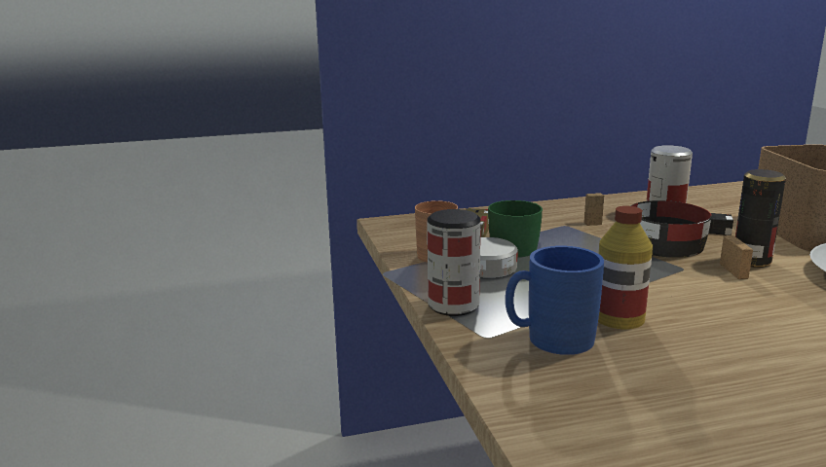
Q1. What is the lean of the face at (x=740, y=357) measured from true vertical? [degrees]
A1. 90°

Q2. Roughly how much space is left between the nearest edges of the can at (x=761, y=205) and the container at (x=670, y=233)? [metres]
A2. 0.038 m

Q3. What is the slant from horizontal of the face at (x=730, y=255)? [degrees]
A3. 90°

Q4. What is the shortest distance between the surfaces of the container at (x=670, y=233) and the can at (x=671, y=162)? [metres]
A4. 0.050 m

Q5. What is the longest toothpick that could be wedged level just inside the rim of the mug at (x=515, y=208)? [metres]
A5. 0.078 m

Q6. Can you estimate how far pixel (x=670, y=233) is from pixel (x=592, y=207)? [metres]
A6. 0.175 m

